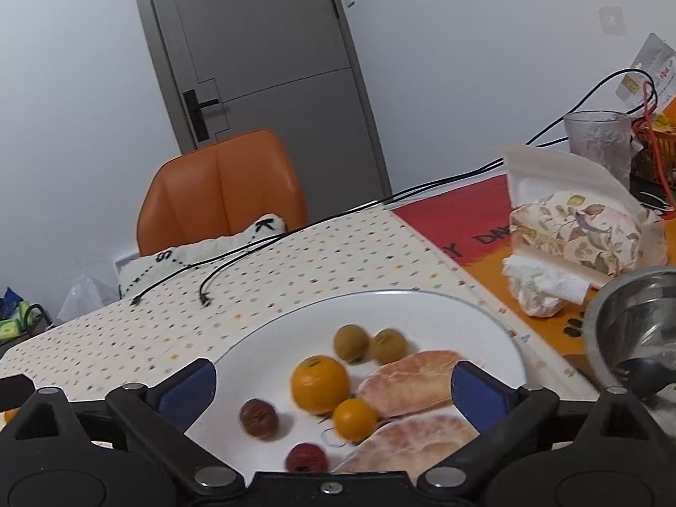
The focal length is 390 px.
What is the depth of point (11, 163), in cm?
137.0
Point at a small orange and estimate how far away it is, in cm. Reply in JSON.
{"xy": [319, 379], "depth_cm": 23.7}
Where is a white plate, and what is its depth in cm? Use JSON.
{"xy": [257, 367], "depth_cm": 28.1}
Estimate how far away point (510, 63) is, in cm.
78.3
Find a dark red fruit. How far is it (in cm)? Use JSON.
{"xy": [307, 457], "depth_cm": 19.2}
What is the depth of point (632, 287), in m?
0.201
